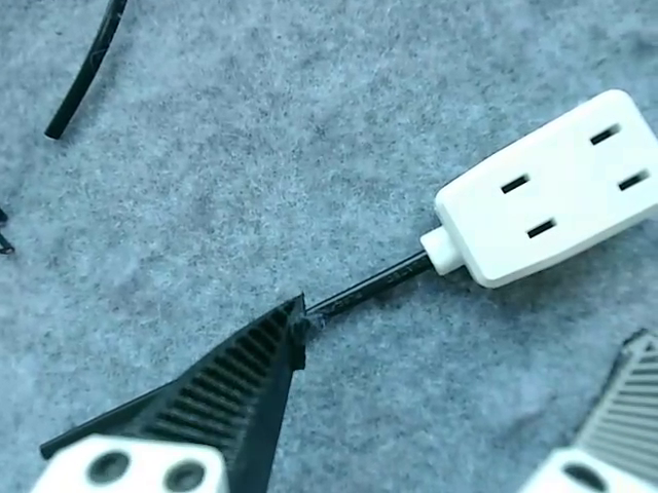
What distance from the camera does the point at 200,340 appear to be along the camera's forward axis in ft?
0.452

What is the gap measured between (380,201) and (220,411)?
0.071 m

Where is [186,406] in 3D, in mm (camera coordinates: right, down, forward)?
(-26, 30, 87)

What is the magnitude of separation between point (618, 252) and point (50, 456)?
17.3 centimetres

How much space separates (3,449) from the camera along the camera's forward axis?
14.6 cm

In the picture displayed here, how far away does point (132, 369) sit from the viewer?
0.141 meters

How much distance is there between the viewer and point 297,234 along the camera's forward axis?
0.135 m

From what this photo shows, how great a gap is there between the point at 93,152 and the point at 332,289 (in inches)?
3.41

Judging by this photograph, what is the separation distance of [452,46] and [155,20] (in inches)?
3.56

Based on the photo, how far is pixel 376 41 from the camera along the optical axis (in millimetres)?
134

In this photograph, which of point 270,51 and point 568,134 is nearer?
point 568,134

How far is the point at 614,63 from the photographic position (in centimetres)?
12.3

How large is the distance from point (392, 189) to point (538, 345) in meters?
0.057

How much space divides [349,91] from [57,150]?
9.4 centimetres

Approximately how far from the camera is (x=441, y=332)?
4.99 inches

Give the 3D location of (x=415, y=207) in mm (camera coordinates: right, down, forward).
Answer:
(24, -11, 130)

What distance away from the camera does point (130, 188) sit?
0.470ft

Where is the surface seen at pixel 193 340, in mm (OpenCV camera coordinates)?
(-40, 28, 138)

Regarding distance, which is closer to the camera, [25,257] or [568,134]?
[568,134]

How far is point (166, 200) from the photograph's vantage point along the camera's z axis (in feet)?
0.463
